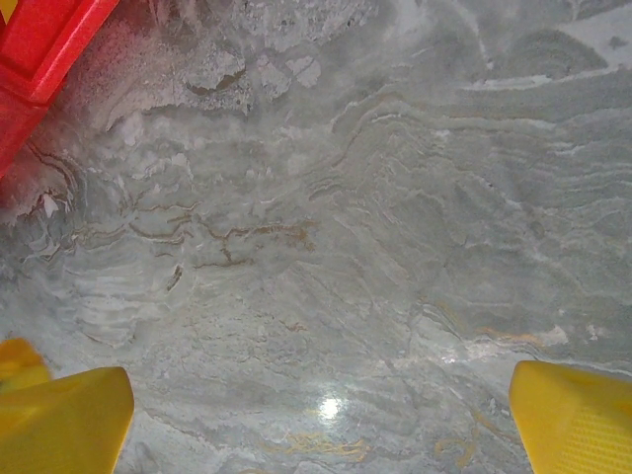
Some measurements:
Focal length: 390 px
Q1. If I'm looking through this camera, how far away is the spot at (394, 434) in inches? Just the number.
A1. 7

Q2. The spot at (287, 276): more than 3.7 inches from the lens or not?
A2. Yes.

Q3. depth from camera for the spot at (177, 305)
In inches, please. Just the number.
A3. 10

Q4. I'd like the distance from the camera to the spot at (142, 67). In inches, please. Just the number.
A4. 8

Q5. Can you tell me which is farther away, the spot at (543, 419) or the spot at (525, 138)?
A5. spot at (525, 138)

